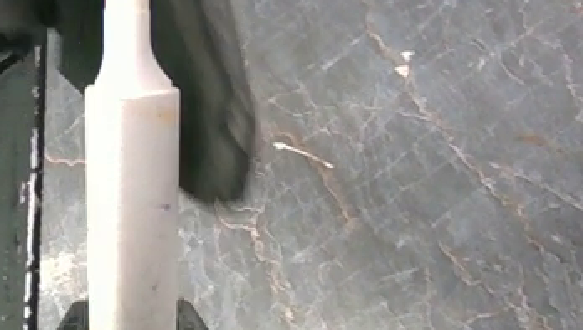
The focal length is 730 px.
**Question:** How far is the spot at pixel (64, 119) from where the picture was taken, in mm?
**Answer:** 420 millimetres

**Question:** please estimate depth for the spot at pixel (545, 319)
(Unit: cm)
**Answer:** 24.9 centimetres

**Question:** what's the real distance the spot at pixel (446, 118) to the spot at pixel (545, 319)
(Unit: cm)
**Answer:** 8.8 centimetres

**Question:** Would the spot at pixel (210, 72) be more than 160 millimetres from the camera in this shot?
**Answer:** No

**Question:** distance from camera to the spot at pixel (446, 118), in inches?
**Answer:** 11.8 inches

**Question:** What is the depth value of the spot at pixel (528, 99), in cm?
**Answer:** 28.9 centimetres

